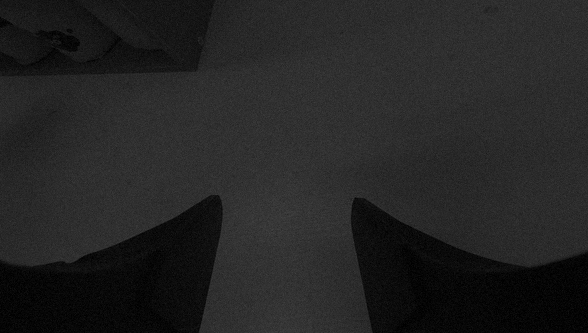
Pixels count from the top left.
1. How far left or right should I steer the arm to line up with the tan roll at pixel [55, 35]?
I'd say 267 millimetres left.
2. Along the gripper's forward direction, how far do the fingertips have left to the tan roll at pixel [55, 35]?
That'd be 251 millimetres.
